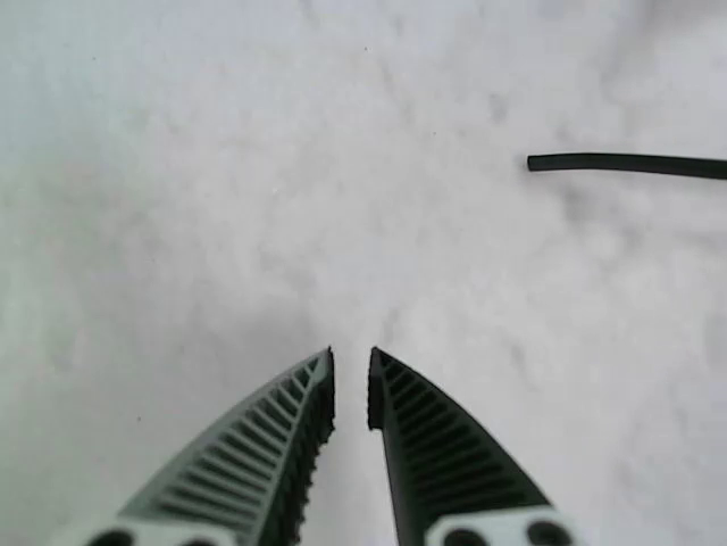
Prompt: What's the as-the-crow-flies distance from point (577,307) to point (483,394)? Report lengths in metres. Answer in JSON.
Response: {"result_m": 0.033}

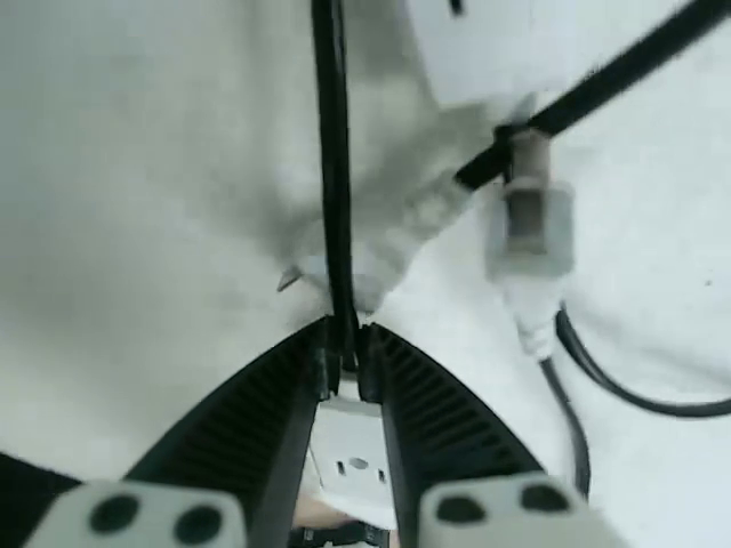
Prompt: What's the as-the-crow-flies distance from point (30,203) to point (290,405)? Report lengths in metres. Answer in JSON.
Response: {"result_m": 0.080}

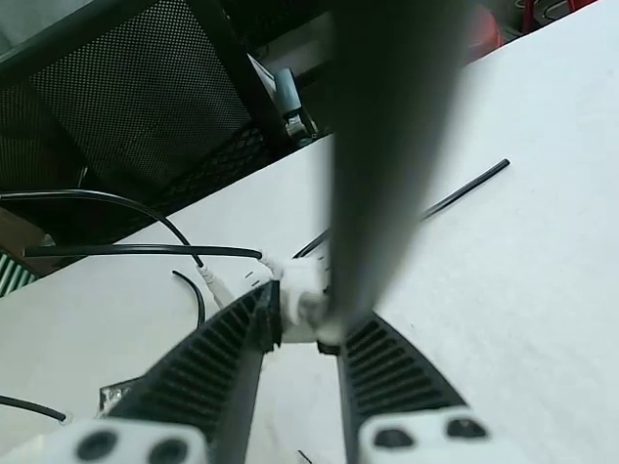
Prompt: What's the as-the-crow-flies distance from point (527,304) to point (594,238)? Report lengths in metres. Answer in JSON.
Response: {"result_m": 0.057}

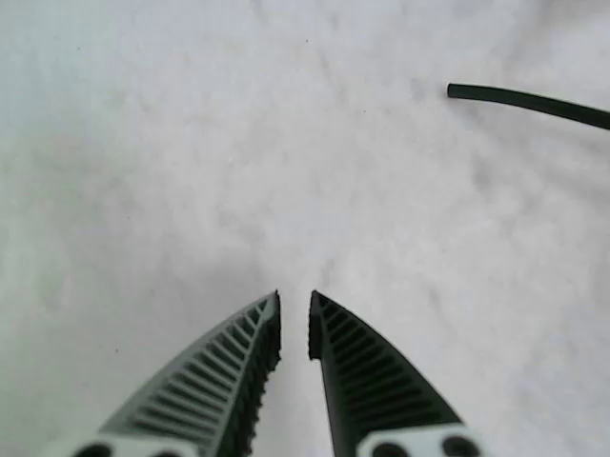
Prompt: What's the as-the-crow-flies distance from point (277,266) to point (125,329)? Report lengths in metres. Answer in JSON.
Response: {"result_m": 0.058}

